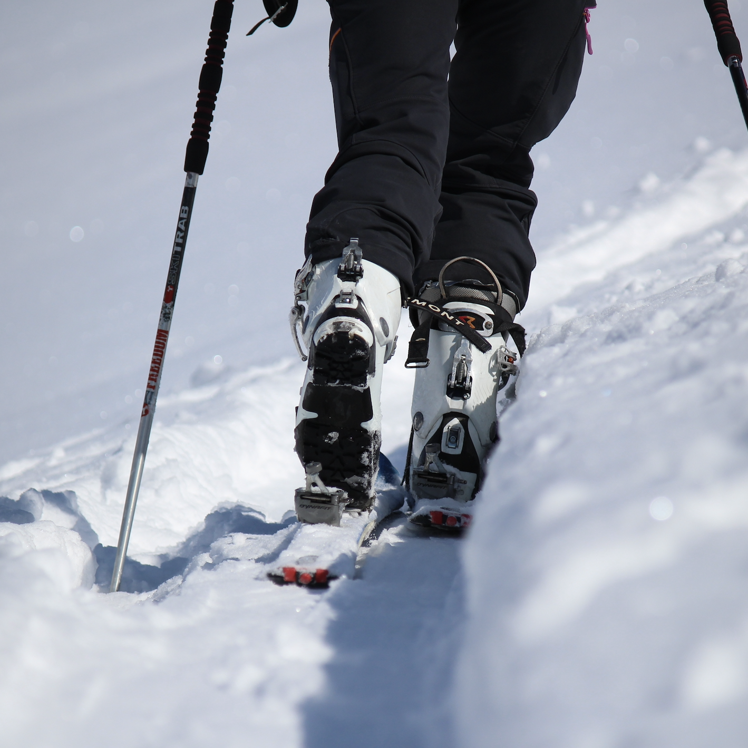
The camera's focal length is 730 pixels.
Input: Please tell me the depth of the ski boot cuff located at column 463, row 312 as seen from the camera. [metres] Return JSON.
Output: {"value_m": 1.177}
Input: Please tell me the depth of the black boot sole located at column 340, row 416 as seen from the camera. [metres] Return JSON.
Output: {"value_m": 0.993}
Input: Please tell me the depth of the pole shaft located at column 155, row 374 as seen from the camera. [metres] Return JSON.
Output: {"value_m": 1.258}
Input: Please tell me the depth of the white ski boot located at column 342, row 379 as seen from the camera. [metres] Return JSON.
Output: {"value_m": 0.977}
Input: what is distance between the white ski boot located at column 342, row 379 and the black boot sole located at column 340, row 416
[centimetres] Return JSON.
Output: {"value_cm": 5.4}
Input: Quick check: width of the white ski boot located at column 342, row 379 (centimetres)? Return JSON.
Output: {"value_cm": 9.9}
